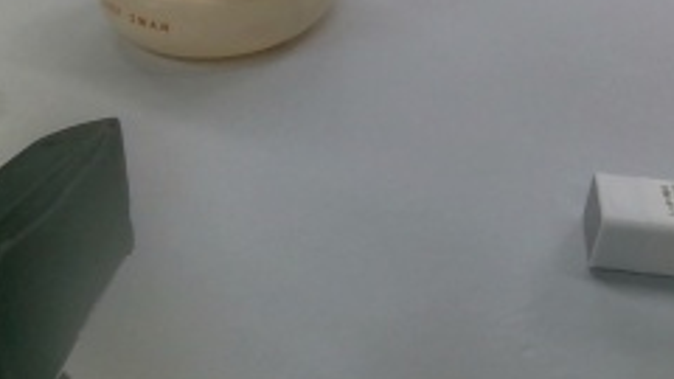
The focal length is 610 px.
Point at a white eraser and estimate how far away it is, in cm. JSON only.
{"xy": [636, 206], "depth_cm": 15.4}
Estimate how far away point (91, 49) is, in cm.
25.3
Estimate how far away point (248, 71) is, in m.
0.24
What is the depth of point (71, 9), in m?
0.28
